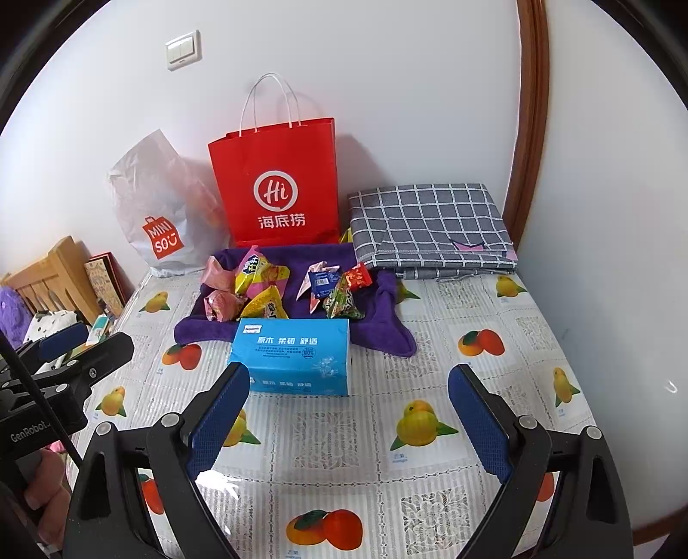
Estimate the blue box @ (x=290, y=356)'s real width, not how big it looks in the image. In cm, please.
9.9 cm.
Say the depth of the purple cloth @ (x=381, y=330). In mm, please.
370 mm.
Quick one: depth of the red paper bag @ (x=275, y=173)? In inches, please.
16.9 in.
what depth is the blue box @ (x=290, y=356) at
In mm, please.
309 mm.
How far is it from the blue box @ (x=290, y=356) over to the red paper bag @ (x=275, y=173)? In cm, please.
31.9 cm.
